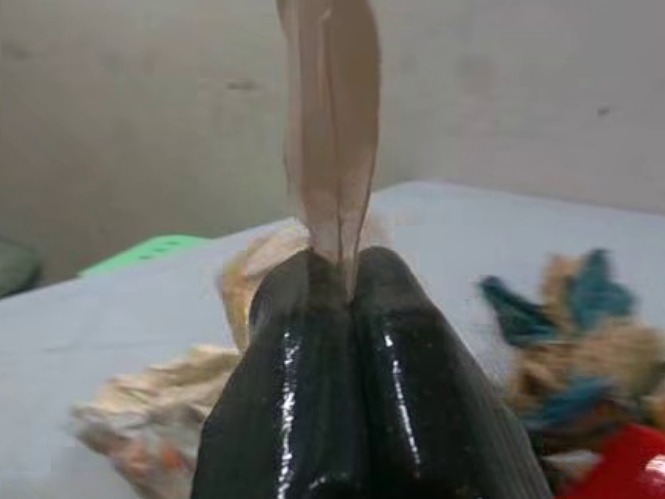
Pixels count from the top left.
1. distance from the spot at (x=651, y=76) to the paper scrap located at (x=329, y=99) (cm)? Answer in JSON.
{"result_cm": 85.1}
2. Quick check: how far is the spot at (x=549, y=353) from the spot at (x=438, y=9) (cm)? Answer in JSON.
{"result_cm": 66.5}
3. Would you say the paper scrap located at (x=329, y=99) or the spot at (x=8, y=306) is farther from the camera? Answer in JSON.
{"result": "spot at (x=8, y=306)"}
